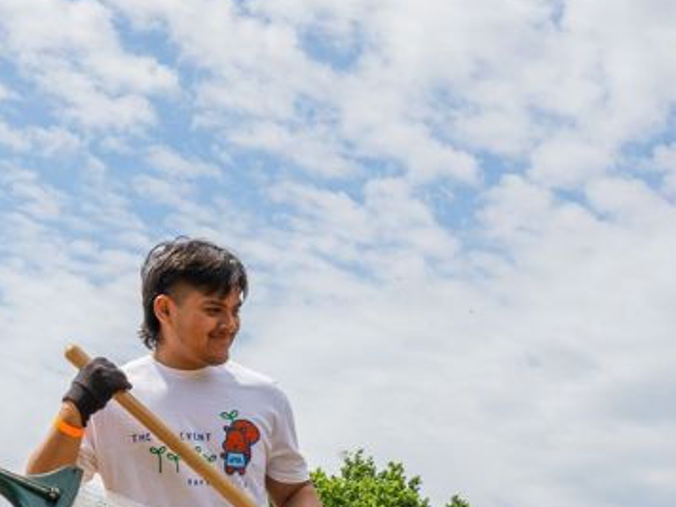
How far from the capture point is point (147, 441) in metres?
5.26

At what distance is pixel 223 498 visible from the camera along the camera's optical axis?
5.27 metres

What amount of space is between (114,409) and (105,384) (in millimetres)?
388

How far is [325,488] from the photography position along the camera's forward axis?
163 feet

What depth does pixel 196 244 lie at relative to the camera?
551 centimetres

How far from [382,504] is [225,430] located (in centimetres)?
4438

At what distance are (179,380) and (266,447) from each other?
1.18 ft

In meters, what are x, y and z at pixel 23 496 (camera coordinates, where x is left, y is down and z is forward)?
(0.42, 0.33, 2.24)

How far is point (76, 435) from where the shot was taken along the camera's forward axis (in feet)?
16.2

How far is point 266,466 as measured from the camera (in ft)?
18.1

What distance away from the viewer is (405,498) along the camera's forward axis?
4971cm

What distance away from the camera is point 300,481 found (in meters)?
5.60

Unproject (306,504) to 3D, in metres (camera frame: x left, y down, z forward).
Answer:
(0.10, 0.82, 5.51)

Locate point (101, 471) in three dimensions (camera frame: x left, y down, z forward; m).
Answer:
(0.75, 0.70, 5.29)

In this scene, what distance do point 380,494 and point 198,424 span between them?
1755 inches

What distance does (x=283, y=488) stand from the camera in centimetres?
556
